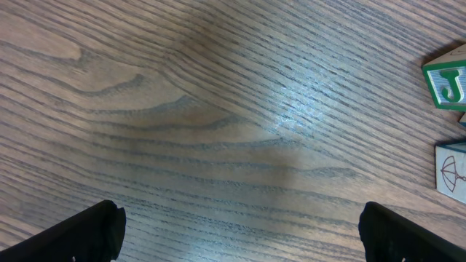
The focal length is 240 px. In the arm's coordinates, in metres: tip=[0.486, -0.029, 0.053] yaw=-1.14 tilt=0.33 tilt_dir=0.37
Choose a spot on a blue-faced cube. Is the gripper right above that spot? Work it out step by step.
Blue-faced cube: pixel (444, 70)
Where the gripper would land: (230, 172)
Gap right in the picture ≈ 0.114 m
Gap up in the picture ≈ 0.063 m
Picture right, in the arm's axes = (cos(yaw), sin(yaw)) = (cos(-1.14), sin(-1.14)) = (0.418, -0.909)
Picture up, in the arm's axes = (-sin(yaw), cos(yaw)) = (0.909, 0.418)
Move = gap right × picture right + gap up × picture up = 0.114 × (0.418, -0.909) + 0.063 × (0.909, 0.418) = (0.105, -0.077) m
Goal = tip + move = (0.486, -0.029) + (0.105, -0.077) = (0.591, -0.106) m
Length of the move = √(0.105² + (-0.077)²) = 0.130 m
Lined up (within 0.02 m)? 0.130 ≥ 0.02, so no
